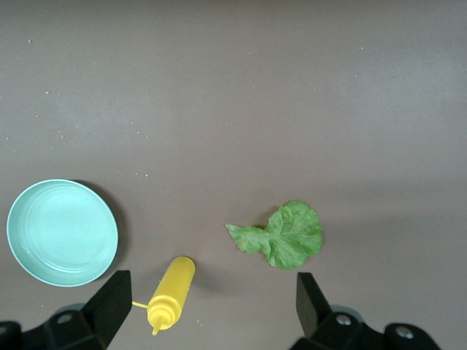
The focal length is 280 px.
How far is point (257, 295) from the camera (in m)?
0.533
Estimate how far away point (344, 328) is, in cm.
9.9
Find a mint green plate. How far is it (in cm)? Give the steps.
Position in the image: (62, 232)
Edge pixels: (22, 193), (102, 272)
Span in the image = √((102 − 22)² + (272 − 193)²) = 112 px
True span ≈ 19.8 cm
Distance from the camera = focal length × true span / span in the image = 280 × 19.8 / 112 = 49.5 cm
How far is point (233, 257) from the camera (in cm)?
52.3
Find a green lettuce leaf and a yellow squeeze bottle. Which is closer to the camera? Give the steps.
Green lettuce leaf: at (290, 238), depth ≈ 50.6 cm
Yellow squeeze bottle: at (166, 304), depth ≈ 38.3 cm
Comparison: 38.3 < 50.6
Closer: yellow squeeze bottle
